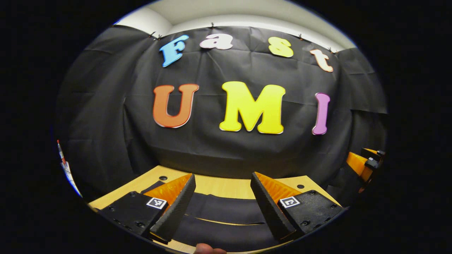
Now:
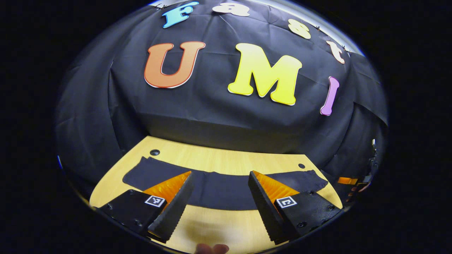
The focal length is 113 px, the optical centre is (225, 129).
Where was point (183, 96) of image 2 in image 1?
[184, 133]
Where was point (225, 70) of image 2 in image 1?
[216, 110]
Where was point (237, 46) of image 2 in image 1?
[223, 85]
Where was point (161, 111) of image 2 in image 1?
[168, 145]
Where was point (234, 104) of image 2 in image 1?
[226, 140]
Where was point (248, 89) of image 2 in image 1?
[237, 125]
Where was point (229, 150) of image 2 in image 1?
[228, 179]
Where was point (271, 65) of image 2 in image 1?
[255, 99]
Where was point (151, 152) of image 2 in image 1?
[160, 178]
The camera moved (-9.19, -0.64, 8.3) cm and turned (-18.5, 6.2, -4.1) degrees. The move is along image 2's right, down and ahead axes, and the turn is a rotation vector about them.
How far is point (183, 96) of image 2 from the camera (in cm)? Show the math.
In image 1: (184, 133)
Lens distortion: too large to triangulate
Depth ≈ 46.5 cm
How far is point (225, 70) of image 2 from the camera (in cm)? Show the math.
In image 1: (216, 110)
Lens distortion: too large to triangulate
Depth ≈ 41.8 cm
